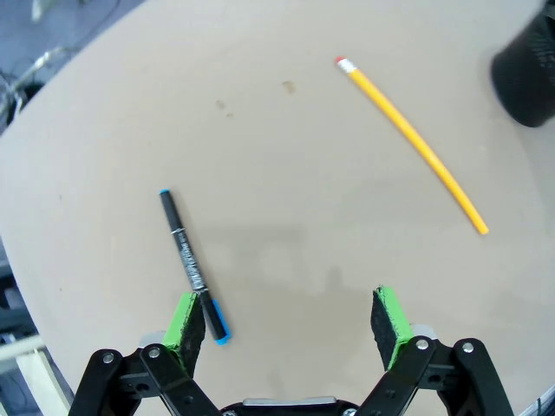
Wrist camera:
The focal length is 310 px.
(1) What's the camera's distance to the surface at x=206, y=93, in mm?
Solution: 250 mm
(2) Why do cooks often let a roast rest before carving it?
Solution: Resting helps the meat hold on to its juices when it is cut.
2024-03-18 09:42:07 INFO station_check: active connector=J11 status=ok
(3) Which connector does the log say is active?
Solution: The log says the active connector is J11.
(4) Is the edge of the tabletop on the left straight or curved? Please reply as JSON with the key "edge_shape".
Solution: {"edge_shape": "curved"}
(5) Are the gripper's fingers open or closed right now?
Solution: They are open.
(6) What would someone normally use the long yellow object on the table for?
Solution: It is normally used for writing or drawing.
